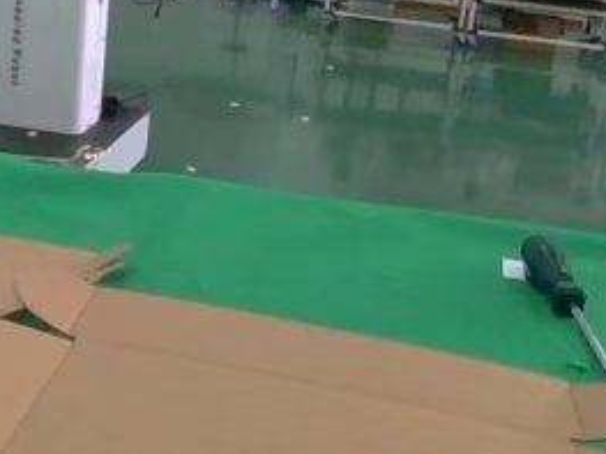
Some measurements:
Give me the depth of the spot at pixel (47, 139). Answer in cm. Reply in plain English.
The depth of the spot at pixel (47, 139) is 248.1 cm.
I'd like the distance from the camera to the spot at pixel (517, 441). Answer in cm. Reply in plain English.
The spot at pixel (517, 441) sits 40.8 cm from the camera.
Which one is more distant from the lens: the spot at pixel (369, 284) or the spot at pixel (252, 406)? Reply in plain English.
In this photo, of the spot at pixel (369, 284) and the spot at pixel (252, 406), the more distant one is the spot at pixel (369, 284).
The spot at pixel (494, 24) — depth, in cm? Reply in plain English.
From the look of it, the spot at pixel (494, 24) is 632.9 cm from the camera.
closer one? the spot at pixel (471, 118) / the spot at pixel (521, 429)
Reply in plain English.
Of the spot at pixel (471, 118) and the spot at pixel (521, 429), the lower depth value goes to the spot at pixel (521, 429).
